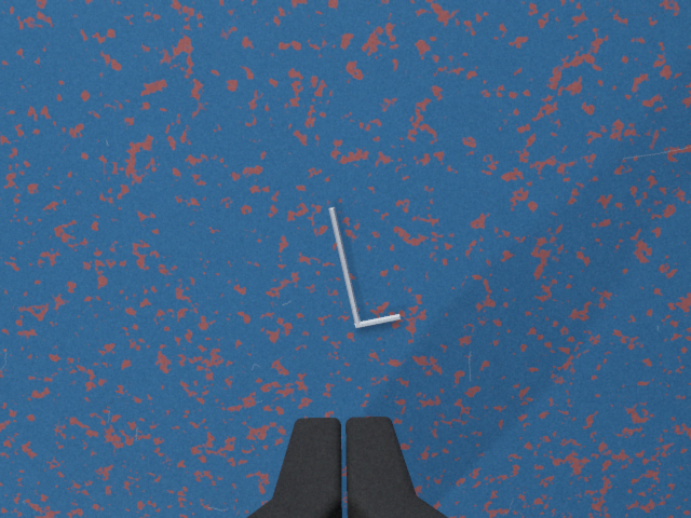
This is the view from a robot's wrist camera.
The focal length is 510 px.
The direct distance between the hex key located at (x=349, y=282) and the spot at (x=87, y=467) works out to 203 millimetres.
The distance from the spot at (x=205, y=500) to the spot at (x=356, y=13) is 298 millimetres.
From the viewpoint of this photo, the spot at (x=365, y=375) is 301 millimetres away.
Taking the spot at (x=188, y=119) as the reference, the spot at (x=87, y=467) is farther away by 56 millimetres.
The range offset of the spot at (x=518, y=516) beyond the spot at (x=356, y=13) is 80 millimetres.
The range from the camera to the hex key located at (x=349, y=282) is 283 millimetres.
